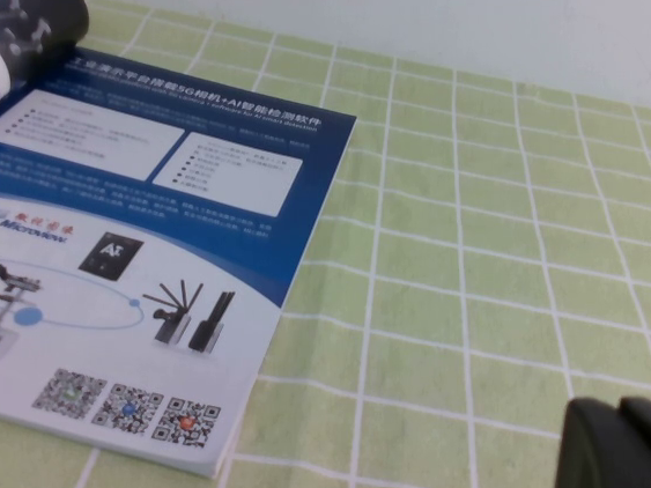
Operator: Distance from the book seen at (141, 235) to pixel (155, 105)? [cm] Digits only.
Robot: 13.1
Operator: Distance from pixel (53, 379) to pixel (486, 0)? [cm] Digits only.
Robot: 41.9
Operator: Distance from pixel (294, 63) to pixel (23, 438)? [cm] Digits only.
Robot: 35.9
